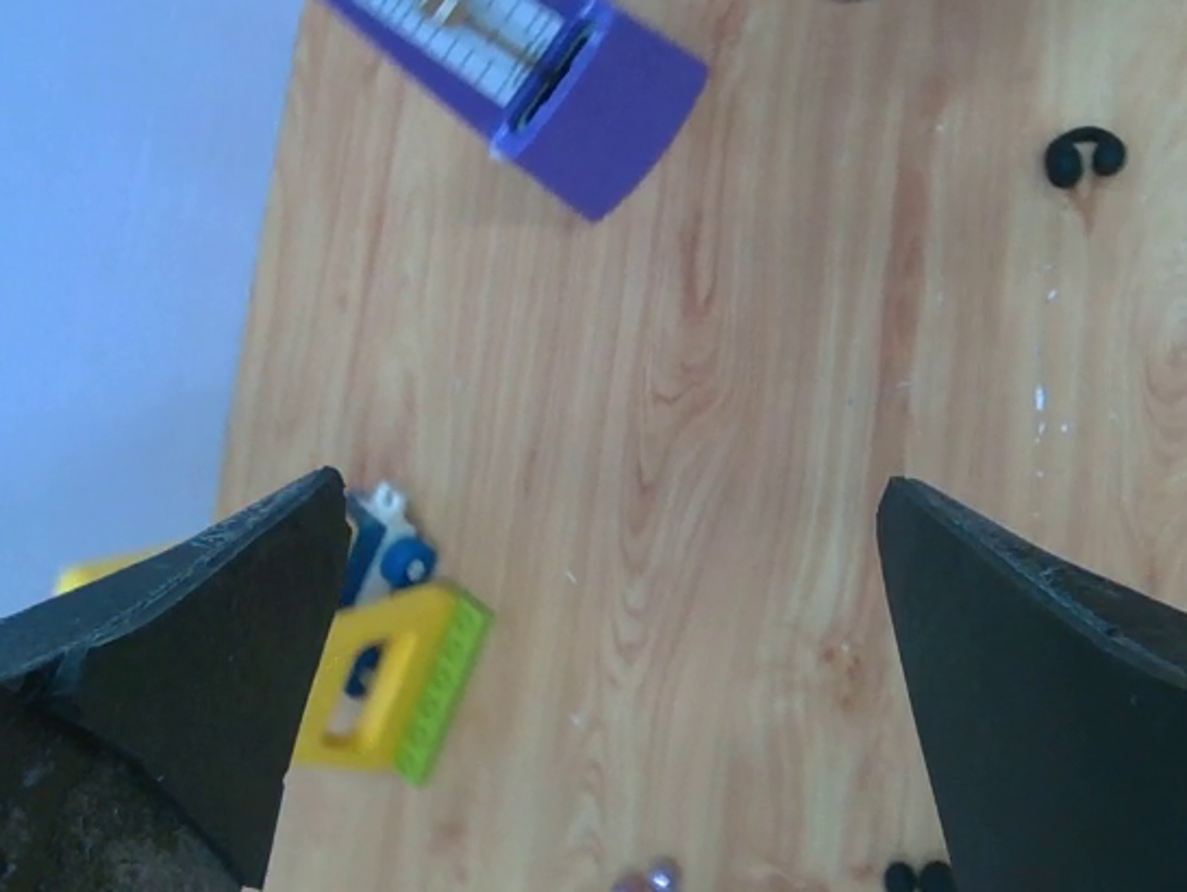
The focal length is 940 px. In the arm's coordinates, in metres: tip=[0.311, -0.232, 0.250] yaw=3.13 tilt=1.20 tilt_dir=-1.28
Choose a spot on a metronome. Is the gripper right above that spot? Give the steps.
Metronome: pixel (468, 33)
Spot straight below the gripper: (1009, 550)
Gap right in the picture: about -0.162 m
Gap up in the picture: about 0.202 m
Picture right, in the arm's axes = (cos(yaw), sin(yaw)) = (cos(3.13), sin(3.13)) = (-1.000, 0.012)
Picture up, in the arm's axes = (-sin(yaw), cos(yaw)) = (-0.012, -1.000)
Move = gap right * picture right + gap up * picture up = -0.162 * (-1.000, 0.012) + 0.202 * (-0.012, -1.000) = (0.160, -0.204) m
Goal = tip + move = (0.311, -0.232) + (0.160, -0.204) = (0.471, -0.436) m
Length of the move = sqrt(0.160^2 + (-0.204)^2) = 0.259 m
Lined up (within 0.02 m)? 0.259 >= 0.02, so no
